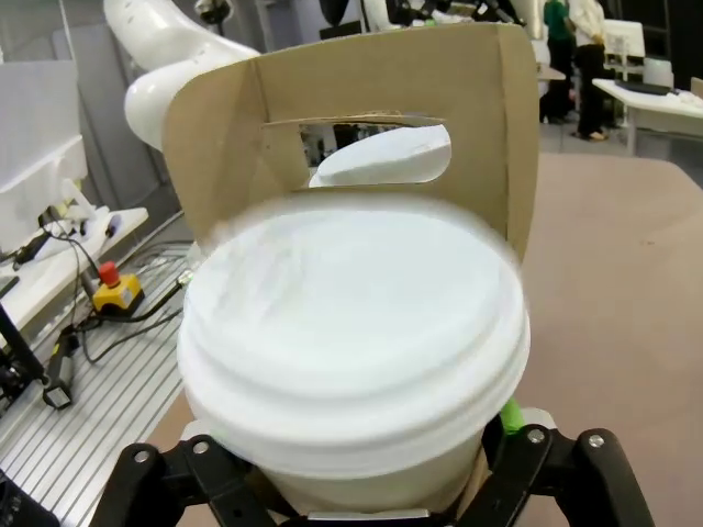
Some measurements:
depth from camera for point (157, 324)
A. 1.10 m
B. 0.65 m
B
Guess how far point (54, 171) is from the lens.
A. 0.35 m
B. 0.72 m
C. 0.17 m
B
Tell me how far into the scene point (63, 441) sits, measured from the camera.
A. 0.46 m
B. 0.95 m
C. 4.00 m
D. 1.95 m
A
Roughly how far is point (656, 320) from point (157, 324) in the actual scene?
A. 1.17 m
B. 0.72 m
B
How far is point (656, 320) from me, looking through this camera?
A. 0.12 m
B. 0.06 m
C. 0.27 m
C
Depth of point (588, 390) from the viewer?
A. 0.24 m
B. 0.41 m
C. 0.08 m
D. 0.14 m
A
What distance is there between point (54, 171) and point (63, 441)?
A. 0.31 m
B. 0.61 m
B
